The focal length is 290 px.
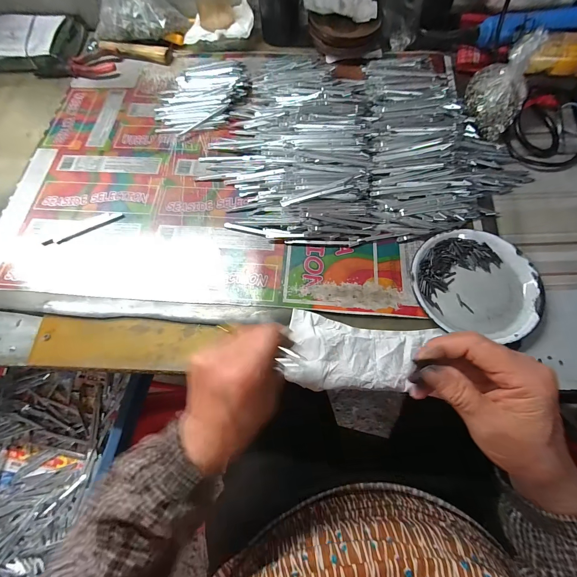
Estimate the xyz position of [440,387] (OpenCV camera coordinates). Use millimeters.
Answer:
(107, 70, 202)

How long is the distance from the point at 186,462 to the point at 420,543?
218 millimetres

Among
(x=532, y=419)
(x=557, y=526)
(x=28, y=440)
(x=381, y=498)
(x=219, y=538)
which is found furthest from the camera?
(x=28, y=440)

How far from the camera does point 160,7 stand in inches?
18.81

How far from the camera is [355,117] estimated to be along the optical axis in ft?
1.236

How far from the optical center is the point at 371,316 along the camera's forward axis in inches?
12.53

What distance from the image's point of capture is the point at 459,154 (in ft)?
1.178

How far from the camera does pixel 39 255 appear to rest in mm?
369

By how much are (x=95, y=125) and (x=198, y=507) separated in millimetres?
542

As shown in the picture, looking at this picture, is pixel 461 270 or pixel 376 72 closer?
pixel 461 270

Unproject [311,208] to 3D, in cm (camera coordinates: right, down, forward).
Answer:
(2.9, -9.9, 35.1)

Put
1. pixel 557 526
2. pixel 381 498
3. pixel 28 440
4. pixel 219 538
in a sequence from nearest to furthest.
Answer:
1. pixel 557 526
2. pixel 381 498
3. pixel 219 538
4. pixel 28 440

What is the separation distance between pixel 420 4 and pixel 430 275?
427 millimetres

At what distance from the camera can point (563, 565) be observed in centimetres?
20.7

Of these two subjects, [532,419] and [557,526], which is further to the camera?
[557,526]

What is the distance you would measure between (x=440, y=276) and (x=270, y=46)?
1.631 feet

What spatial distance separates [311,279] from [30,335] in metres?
0.333

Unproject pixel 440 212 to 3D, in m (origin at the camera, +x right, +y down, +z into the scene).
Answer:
(0.186, -0.093, 0.350)

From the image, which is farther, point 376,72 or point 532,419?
point 376,72

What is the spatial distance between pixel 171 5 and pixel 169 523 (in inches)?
28.86

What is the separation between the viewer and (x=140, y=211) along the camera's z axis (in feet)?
1.275

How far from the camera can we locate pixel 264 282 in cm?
33.9

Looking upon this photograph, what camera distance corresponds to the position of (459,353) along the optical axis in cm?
20.1
